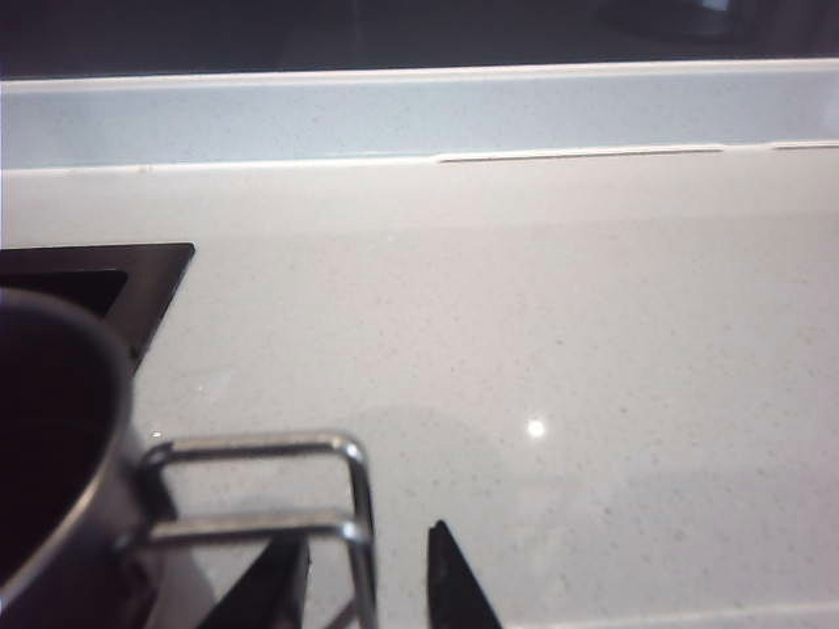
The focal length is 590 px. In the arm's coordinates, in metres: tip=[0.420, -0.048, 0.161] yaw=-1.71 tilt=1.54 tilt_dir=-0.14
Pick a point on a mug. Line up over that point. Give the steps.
Mug: at (59, 459)
Spot straight below the gripper: below the image
Gap right in the image ≈ -0.060 m
Gap up in the image ≈ 0.017 m
Image right, in the arm's axes = (cos(yaw), sin(yaw)) = (cos(-1.71), sin(-1.71)) = (-0.139, -0.990)
Image up, in the arm's axes = (-sin(yaw), cos(yaw)) = (0.990, -0.139)
Move = gap right × image right + gap up × image up = -0.060 × (-0.139, -0.990) + 0.017 × (0.990, -0.139) = (0.025, 0.057) m
Goal = tip + move = (0.420, -0.048) + (0.025, 0.057) = (0.445, 0.009) m
Distance to move = √(0.025² + 0.057²) = 0.062 m
Lined up to begin with (within 0.02 m)? 0.062 ≥ 0.02, so no
